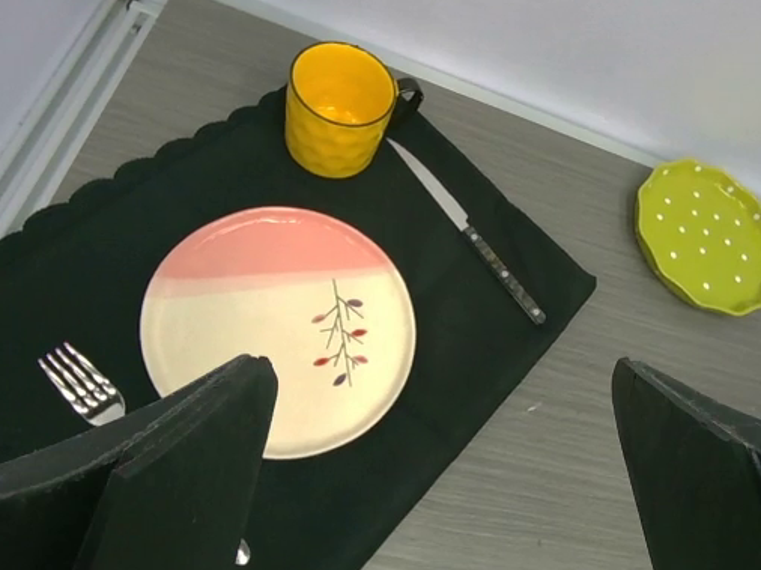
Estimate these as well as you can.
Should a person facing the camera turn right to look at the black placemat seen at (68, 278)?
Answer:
Yes.
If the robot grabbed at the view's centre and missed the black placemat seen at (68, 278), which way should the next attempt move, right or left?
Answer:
Left.
